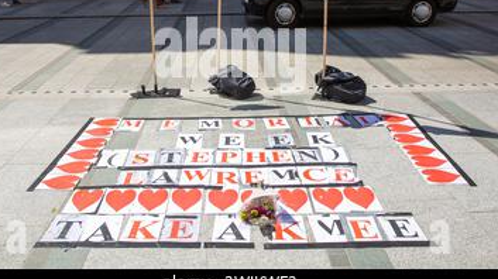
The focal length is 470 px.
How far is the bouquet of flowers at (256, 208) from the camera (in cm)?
395.1
